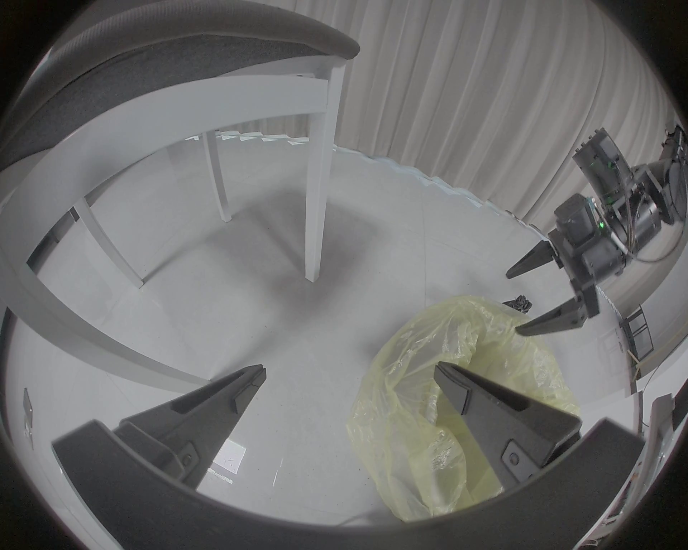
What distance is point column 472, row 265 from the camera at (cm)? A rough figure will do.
It's about 61 cm away.
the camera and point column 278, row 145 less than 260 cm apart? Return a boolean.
true
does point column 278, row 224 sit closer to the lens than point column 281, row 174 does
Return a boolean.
true
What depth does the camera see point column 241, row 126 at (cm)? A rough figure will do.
Roughly 109 cm from the viewpoint.
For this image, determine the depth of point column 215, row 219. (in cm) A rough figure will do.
53 cm, roughly.
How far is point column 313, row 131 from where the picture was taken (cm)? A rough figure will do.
Maybe 20 cm.
